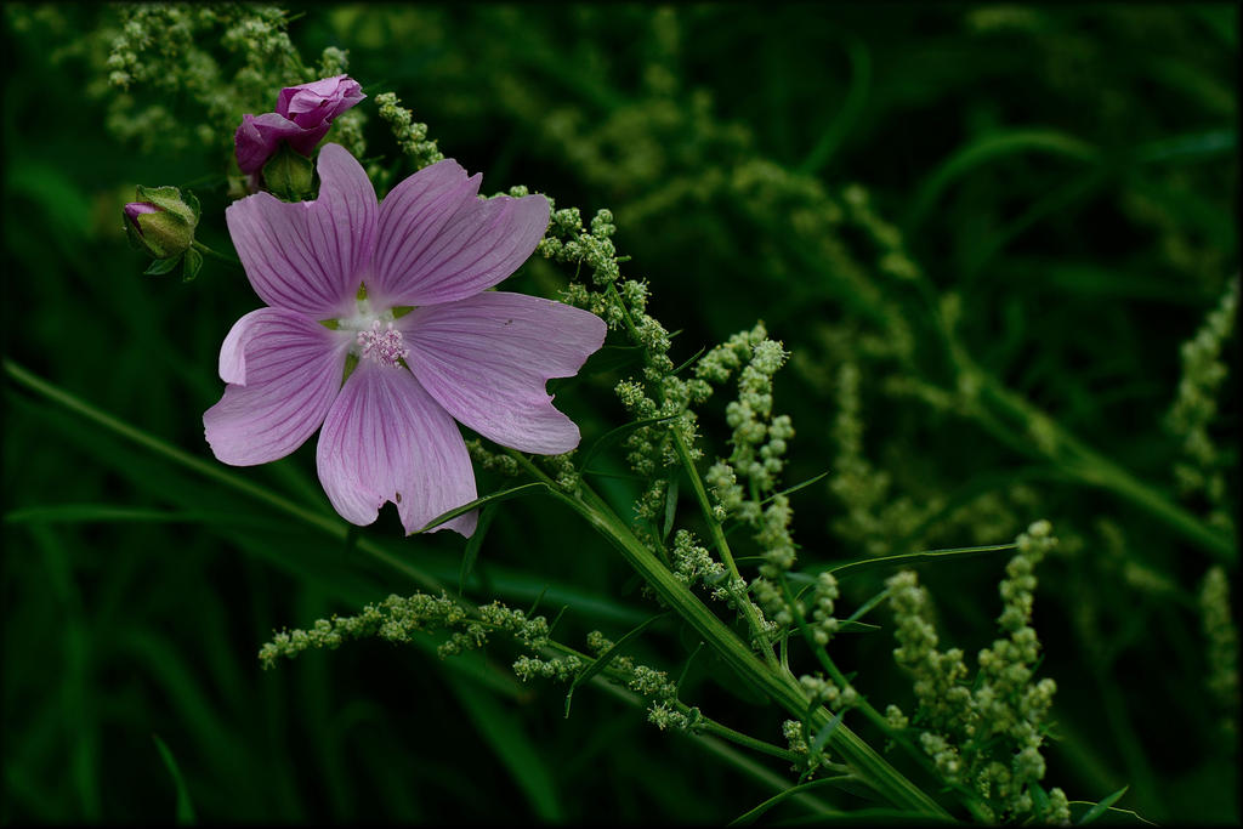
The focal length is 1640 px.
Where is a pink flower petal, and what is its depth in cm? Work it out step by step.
Location: (504, 363)
Edges: (397, 323), (571, 375)
Size in pixels = √((571 − 397)² + (375 − 323)²) = 182 px
True size ≈ 2.7 cm
Depth = focal length × true size ÷ size in pixels = 1640 × 2.7 ÷ 182 = 24.3 cm
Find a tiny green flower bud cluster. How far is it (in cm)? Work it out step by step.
Location: (643, 334)
Edges: (577, 208), (654, 546)
Size in pixels = √((654 − 577)² + (546 − 208)²) = 347 px
True size ≈ 5.0 cm
Depth = focal length × true size ÷ size in pixels = 1640 × 5.0 ÷ 347 = 23.6 cm
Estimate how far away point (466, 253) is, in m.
0.247
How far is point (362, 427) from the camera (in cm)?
25.4
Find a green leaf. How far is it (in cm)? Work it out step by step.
Location: (917, 557)
Edges: (805, 574), (1016, 548)
Size in pixels = √((1016 − 805)² + (574 − 548)²) = 213 px
True size ≈ 3.0 cm
Depth = focal length × true size ÷ size in pixels = 1640 × 3.0 ÷ 213 = 23.1 cm
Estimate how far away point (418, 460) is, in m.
0.247
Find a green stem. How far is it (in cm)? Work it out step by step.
Location: (741, 652)
Edges: (528, 461), (946, 816)
Size in pixels = √((946 − 528)² + (816 − 461)²) = 548 px
True size ≈ 7.7 cm
Depth = focal length × true size ÷ size in pixels = 1640 × 7.7 ÷ 548 = 23.0 cm
